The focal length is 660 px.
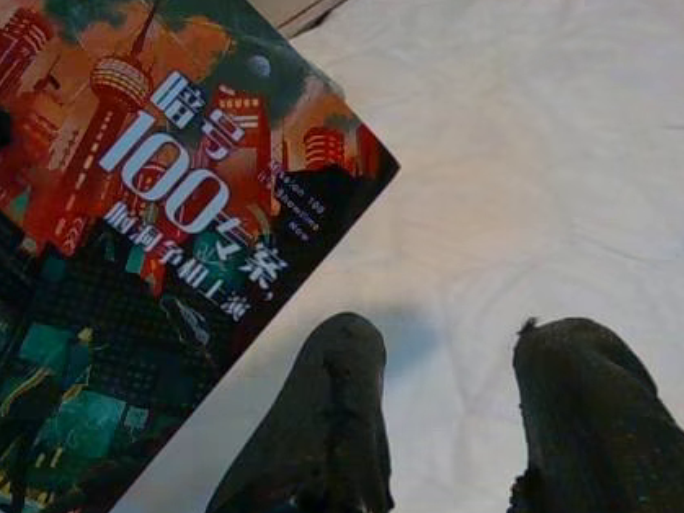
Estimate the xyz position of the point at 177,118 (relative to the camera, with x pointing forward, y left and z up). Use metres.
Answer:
(0.250, 0.060, 0.050)

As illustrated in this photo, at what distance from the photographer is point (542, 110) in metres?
0.532

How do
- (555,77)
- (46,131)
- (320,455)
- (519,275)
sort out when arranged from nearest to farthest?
(320,455) → (46,131) → (519,275) → (555,77)

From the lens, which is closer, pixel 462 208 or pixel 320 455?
pixel 320 455

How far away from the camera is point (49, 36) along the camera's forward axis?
0.236 metres

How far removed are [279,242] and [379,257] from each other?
17.2 centimetres

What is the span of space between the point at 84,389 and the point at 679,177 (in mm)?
379

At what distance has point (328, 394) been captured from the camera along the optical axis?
77mm

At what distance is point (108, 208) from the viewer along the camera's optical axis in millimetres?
251

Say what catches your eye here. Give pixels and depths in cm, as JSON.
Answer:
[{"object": "book", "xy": [92, 234], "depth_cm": 25.2}]

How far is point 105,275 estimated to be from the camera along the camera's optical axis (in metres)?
0.255

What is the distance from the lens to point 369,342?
9.4 centimetres

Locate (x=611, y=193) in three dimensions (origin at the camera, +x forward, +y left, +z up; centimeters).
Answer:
(43.1, -17.9, 4.2)

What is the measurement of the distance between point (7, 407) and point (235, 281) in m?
0.095

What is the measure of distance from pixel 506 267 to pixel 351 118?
17.5 cm

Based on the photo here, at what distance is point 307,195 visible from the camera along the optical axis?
0.876ft

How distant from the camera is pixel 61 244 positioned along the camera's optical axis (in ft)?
0.820

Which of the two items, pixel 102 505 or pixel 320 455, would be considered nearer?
pixel 320 455
